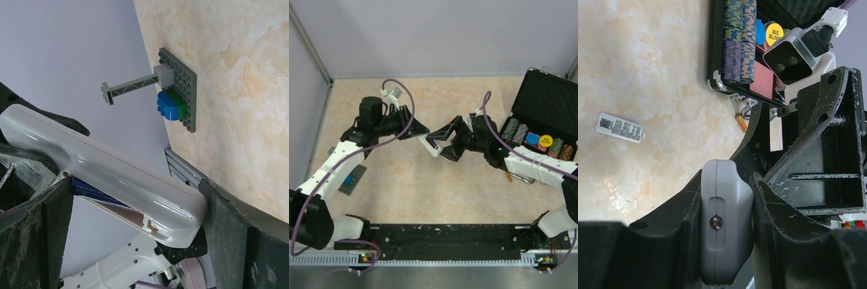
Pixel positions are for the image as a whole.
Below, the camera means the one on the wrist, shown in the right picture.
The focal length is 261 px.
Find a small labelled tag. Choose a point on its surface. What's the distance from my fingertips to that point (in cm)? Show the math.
Where the fingertips would meet: pixel (728, 178), depth ≈ 14.9 cm
Small labelled tag: pixel (619, 128), depth ≈ 32.0 cm
Ahead = object depth − fingertip depth = 32.0 − 14.9 = 17.1 cm
Right of the fingertips ≈ -13.4 cm
Down from the fingertips ≈ -4.0 cm
Distance = √(ahead² + right² + down²) = √(17.1² + (-13.4)² + (-4.0)²) = 22.1 cm
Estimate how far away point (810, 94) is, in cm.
21.5
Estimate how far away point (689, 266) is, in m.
0.075
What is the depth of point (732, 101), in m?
0.503
